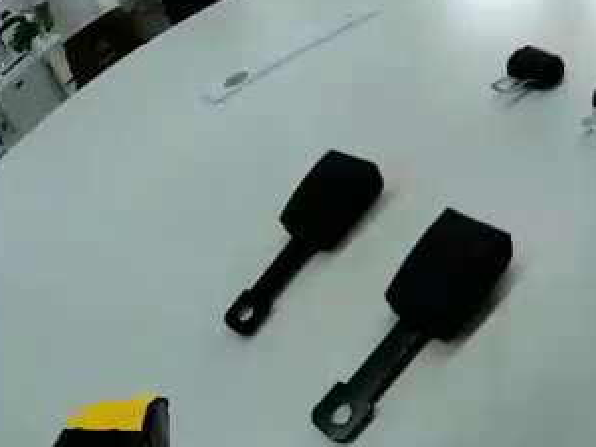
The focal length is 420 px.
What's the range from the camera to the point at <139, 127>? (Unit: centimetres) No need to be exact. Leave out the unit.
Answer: 59
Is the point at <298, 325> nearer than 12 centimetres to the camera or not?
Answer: no
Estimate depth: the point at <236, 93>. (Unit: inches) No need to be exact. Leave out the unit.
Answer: 21
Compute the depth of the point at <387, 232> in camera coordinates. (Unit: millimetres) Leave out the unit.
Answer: 305
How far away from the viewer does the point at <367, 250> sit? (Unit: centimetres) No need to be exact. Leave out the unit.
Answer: 30
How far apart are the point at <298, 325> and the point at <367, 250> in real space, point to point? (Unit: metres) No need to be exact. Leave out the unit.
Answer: 0.07
